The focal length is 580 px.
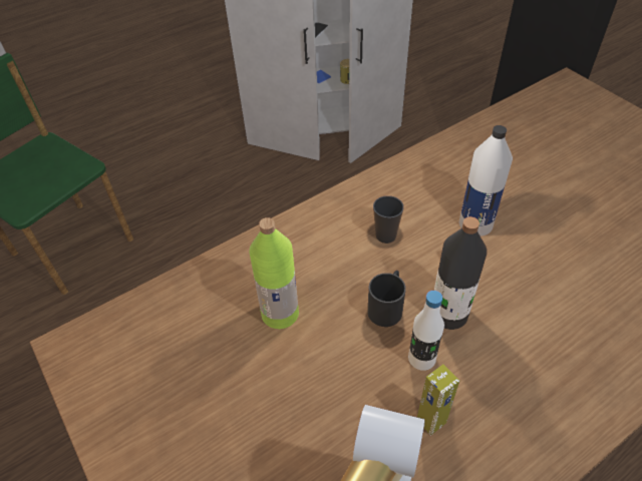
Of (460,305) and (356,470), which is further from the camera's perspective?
(460,305)

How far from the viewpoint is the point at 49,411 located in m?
2.209

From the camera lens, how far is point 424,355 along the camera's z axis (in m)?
1.207

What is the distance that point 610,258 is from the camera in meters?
1.441

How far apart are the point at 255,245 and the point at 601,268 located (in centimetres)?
86.0

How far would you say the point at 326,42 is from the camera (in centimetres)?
283.7

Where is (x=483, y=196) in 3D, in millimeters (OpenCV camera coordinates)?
(389, -105, 1396)

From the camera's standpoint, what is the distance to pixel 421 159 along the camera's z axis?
1700mm

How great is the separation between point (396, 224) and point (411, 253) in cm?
8.7

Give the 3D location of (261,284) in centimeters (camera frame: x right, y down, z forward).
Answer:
(-12.5, 9.1, 121.7)

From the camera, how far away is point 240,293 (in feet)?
4.610

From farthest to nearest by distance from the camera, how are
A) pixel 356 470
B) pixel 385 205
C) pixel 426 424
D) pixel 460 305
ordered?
pixel 385 205
pixel 460 305
pixel 426 424
pixel 356 470

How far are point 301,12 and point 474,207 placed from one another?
146.2 centimetres

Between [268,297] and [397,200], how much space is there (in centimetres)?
42.7

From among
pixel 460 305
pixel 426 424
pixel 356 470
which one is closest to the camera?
pixel 356 470

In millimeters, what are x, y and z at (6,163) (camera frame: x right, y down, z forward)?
(-1329, -324, 2456)

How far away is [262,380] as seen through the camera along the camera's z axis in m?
1.252

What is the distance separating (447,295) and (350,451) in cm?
37.7

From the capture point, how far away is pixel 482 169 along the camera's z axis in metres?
1.343

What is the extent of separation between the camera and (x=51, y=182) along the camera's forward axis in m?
2.370

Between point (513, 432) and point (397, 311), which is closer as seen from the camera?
point (513, 432)

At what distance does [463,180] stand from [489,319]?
462 mm
